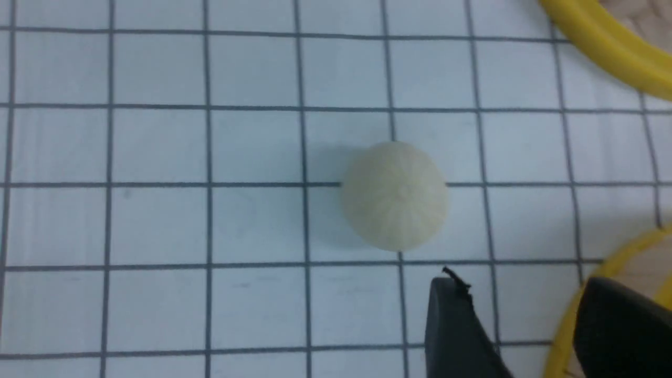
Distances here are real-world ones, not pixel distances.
From point (495, 150) to point (515, 357) it is 10.7 cm.
The depth of point (190, 127) is 24.3 cm.
From the viewpoint of this photo, point (412, 114) is 25.5 cm away.
